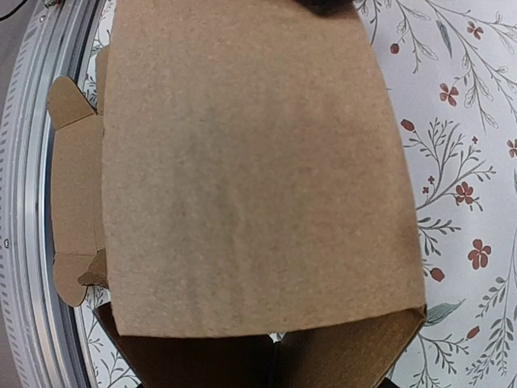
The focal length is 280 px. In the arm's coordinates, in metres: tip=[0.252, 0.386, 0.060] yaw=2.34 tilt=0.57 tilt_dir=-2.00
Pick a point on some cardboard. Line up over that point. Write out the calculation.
Cardboard: at (77, 228)
Where the gripper would land: (283, 297)
Error right in the image ~ -0.151 m
Error up in the image ~ 0.036 m
Image right, in the arm's axes = (cos(yaw), sin(yaw)) = (cos(2.34), sin(2.34)) = (-0.696, 0.718)
Image up, in the arm's axes = (-sin(yaw), cos(yaw)) = (-0.718, -0.696)
Move = error right * image right + error up * image up = -0.151 * (-0.696, 0.718) + 0.036 * (-0.718, -0.696) = (0.079, -0.133) m
New position = tip + move = (0.252, 0.386) + (0.079, -0.133) = (0.331, 0.253) m
Distance to move = sqrt(0.079**2 + (-0.133)**2) = 0.155 m
Lined up already (within 0.02 m)? 0.155 >= 0.02, so no
